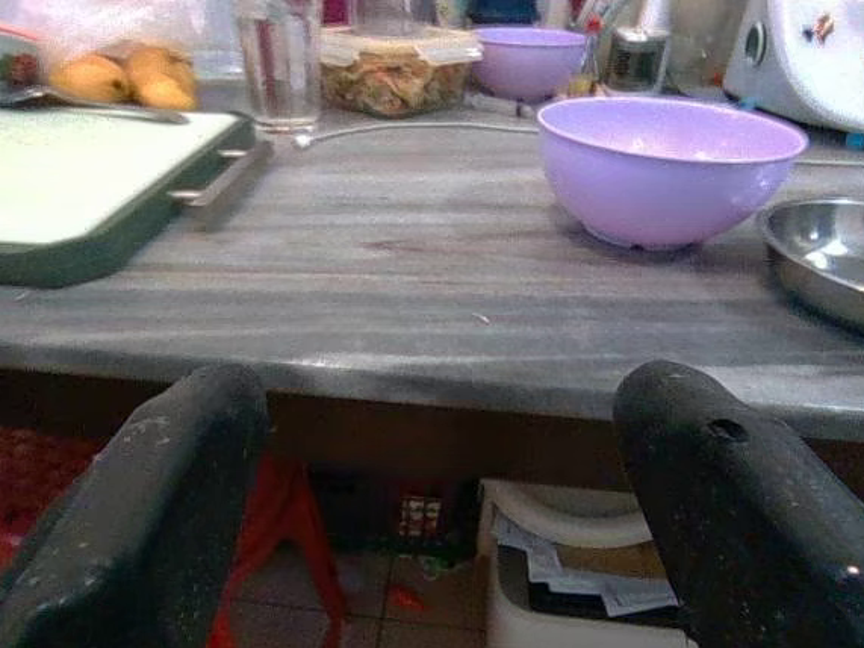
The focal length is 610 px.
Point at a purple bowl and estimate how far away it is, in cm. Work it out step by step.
Position in the image: (671, 165)
Opposite edges: (545, 167), (783, 182)
Size in pixels = √((783 − 545)² + (182 − 167)²) = 238 px
Real size ≈ 11.0 cm
Depth = focal length × real size / size in pixels = 610 × 11.0 / 238 = 28.2 cm
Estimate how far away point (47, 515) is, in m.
0.062
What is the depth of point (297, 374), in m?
0.236
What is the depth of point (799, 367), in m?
0.244
